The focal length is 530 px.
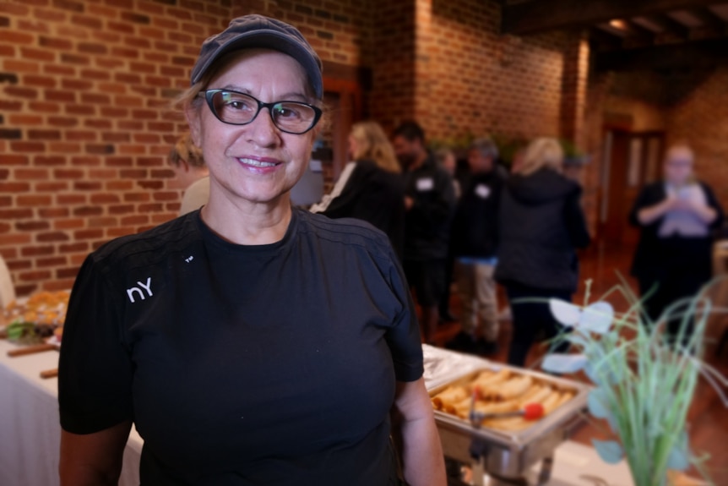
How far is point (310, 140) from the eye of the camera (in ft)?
2.71

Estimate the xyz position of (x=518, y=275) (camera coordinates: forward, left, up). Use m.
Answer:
(2.37, -0.69, -0.14)

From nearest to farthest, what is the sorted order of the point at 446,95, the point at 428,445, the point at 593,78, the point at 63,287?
the point at 428,445 < the point at 593,78 < the point at 63,287 < the point at 446,95

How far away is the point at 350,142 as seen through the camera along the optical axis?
1.43 metres

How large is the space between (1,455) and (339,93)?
1355mm

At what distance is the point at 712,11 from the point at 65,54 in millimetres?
1566

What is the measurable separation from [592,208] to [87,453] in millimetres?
891

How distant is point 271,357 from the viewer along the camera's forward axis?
0.75 m

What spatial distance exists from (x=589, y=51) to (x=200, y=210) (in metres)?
0.87

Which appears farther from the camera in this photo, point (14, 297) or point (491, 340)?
point (491, 340)

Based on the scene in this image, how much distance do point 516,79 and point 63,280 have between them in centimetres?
164

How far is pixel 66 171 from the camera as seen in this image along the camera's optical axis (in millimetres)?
1581

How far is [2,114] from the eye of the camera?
61.9 inches

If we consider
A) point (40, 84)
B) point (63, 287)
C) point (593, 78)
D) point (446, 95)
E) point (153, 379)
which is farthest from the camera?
point (446, 95)

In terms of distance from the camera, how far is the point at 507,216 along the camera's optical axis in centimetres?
247

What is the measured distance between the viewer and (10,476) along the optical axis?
4.75 ft

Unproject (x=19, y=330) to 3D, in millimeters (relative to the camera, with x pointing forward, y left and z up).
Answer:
(1637, 1063, -268)

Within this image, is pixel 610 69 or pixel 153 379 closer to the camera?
pixel 153 379

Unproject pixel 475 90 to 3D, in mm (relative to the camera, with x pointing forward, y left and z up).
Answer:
(1950, -411, 558)

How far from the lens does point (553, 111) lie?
5.48ft

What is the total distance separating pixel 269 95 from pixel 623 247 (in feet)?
1.77

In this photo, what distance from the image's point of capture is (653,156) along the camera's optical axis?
2.34 ft

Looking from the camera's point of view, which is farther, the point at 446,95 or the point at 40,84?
the point at 446,95
